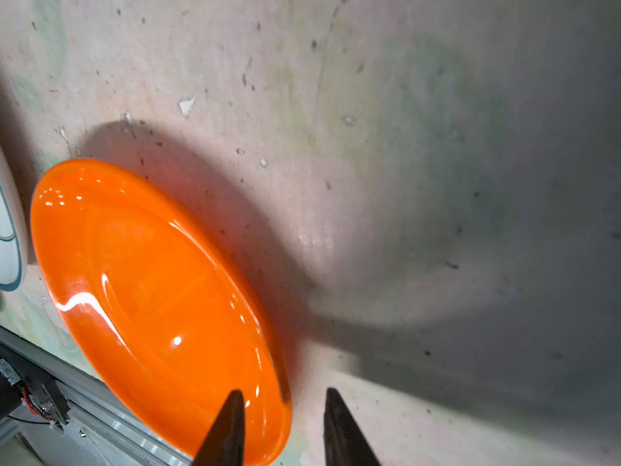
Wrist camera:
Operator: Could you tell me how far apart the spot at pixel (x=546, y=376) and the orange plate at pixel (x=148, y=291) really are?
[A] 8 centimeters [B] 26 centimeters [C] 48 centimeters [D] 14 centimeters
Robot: D
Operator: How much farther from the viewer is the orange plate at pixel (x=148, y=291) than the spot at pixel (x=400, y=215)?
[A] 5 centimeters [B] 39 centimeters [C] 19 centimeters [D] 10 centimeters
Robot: A
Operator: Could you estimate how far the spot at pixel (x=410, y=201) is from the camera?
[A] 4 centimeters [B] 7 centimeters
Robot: B
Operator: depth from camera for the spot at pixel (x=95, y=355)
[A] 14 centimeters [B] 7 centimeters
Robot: A
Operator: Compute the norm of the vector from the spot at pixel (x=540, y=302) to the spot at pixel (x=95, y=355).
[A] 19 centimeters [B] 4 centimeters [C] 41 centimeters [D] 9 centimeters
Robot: A
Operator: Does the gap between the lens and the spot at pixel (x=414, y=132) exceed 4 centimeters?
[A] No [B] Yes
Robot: B
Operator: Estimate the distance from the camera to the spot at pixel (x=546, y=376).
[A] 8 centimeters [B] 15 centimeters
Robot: A
